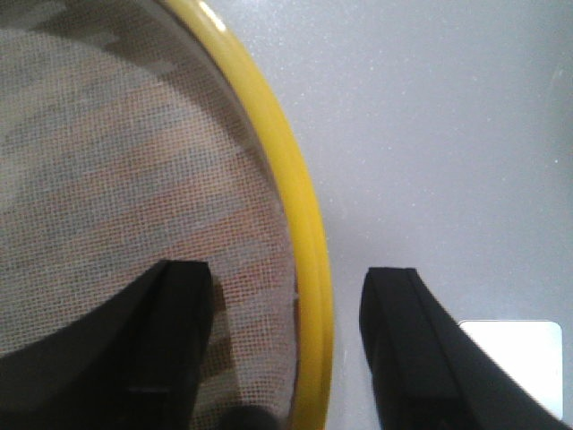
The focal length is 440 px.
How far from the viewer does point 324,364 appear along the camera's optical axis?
0.10 metres

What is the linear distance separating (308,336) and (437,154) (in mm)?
88

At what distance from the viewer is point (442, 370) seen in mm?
77

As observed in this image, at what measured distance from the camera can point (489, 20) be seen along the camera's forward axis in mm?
155

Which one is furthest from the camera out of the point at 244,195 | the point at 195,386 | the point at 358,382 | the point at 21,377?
the point at 358,382

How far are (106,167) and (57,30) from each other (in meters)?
0.04

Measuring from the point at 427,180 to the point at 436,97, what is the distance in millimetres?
30

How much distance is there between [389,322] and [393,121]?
8.5 cm

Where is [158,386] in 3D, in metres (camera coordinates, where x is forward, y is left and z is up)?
(0.073, 0.021, -0.032)

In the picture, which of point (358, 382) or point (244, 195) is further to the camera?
point (358, 382)

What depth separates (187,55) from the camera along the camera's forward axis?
124 mm

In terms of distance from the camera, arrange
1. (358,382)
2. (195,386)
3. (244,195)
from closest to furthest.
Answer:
(195,386)
(244,195)
(358,382)

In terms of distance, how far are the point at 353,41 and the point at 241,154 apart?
2.54 inches

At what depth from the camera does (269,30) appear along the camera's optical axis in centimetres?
15.9

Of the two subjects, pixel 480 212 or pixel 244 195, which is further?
pixel 480 212

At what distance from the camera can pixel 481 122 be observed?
6.07 inches

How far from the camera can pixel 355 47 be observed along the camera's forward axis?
157 millimetres

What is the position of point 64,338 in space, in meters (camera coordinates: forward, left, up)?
(0.076, 0.039, -0.025)

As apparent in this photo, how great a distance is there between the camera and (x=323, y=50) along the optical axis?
158 mm

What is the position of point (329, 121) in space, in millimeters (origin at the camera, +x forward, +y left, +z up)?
(157, -15, 26)

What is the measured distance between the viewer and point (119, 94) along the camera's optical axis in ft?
0.43

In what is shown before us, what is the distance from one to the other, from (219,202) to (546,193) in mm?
111

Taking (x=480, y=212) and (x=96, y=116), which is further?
(x=480, y=212)
